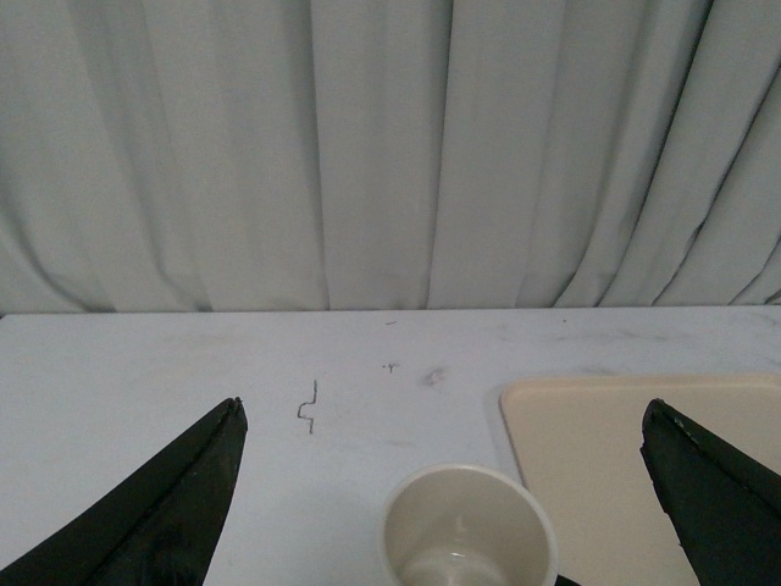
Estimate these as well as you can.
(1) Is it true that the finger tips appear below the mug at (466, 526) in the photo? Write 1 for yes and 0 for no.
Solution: 0.
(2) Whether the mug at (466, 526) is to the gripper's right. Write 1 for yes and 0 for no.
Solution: 1
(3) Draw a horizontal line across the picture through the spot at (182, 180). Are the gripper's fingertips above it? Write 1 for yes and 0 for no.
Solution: 0.
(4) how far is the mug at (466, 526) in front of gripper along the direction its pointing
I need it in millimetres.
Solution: In the pointing direction, the distance still to close between the jaws and the mug at (466, 526) is 130 millimetres.
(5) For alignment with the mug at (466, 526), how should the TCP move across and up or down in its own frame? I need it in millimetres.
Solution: Aligning the claw with the mug at (466, 526) in gripper coordinates takes 43 millimetres right and 228 millimetres down.
